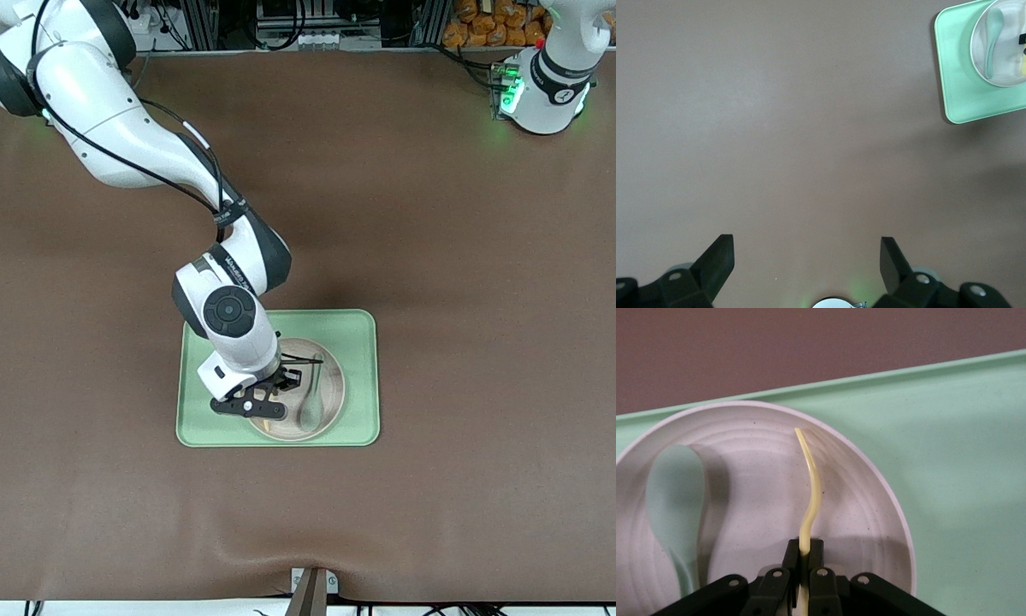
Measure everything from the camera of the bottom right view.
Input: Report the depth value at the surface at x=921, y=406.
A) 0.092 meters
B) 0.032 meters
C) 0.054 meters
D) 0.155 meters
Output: D
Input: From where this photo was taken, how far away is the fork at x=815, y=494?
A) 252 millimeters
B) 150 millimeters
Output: B
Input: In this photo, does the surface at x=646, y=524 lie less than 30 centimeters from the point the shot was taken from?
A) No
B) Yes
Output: B
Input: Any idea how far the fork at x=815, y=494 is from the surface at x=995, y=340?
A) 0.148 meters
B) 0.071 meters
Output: A
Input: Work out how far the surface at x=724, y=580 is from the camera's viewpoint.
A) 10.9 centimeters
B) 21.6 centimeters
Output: A
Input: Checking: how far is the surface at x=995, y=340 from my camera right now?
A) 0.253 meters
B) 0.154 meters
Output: B
